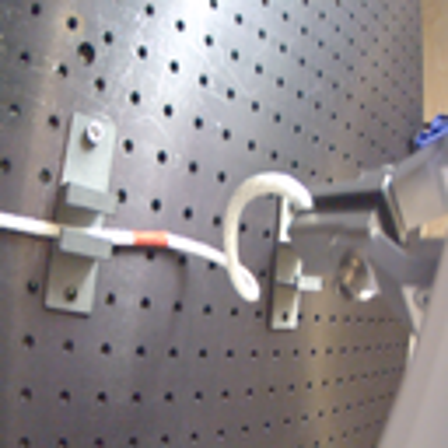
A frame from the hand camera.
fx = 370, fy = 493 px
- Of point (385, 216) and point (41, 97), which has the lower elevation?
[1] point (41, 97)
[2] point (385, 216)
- [1] point (41, 97)
